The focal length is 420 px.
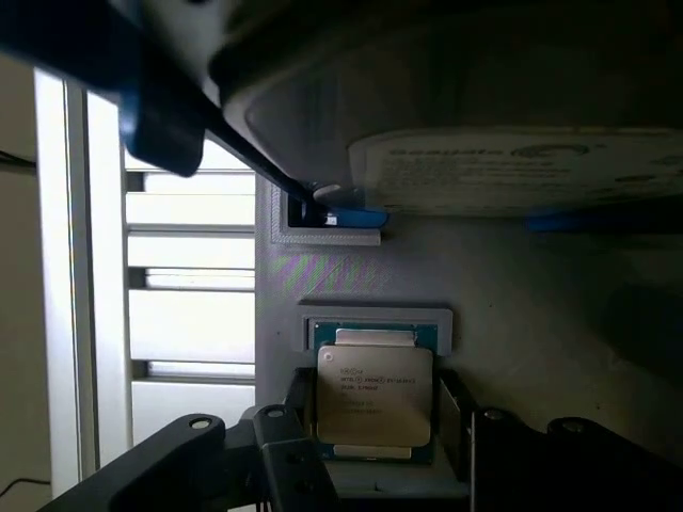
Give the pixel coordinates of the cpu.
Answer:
(374,388)

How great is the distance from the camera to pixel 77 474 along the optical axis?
0.176 metres

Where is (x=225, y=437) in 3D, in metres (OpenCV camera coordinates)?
(-0.028, 0.043, 0.101)

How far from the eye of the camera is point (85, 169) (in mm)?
171

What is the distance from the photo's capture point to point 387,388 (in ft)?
0.483

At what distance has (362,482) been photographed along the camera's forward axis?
0.532 ft

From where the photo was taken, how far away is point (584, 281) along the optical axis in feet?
0.515

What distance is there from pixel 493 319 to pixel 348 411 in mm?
64

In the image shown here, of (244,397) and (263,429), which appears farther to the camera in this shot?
(244,397)

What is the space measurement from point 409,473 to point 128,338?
0.411 feet

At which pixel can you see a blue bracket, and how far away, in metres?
[342, 218], 0.152 metres

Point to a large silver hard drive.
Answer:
[512, 171]

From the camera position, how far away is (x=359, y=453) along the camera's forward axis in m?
0.151

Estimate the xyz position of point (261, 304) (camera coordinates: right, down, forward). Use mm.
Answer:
(-31, 17, 163)

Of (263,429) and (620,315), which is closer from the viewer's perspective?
(263,429)

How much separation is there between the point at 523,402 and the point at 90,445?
0.590 feet

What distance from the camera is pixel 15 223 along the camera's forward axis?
3.287 feet

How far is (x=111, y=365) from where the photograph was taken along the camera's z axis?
0.573ft

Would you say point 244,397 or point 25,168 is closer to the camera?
point 244,397

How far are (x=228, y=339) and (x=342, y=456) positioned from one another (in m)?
0.063

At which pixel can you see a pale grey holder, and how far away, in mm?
(374, 320), 151 mm
